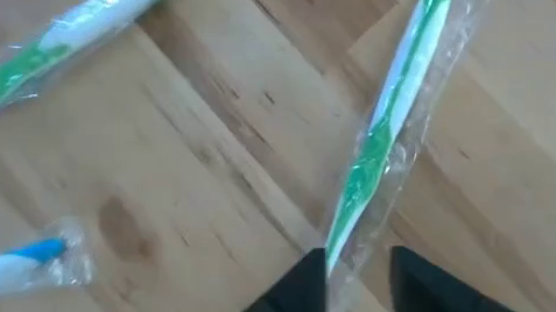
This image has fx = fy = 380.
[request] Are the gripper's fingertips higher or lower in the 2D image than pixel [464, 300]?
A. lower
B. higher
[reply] B
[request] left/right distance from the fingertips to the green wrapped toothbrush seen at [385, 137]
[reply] right: 0.012 m
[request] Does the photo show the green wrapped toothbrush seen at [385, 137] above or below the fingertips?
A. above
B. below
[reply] A
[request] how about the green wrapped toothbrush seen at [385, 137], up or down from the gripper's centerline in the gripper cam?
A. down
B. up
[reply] B
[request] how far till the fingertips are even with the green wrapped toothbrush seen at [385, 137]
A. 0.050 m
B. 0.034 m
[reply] A
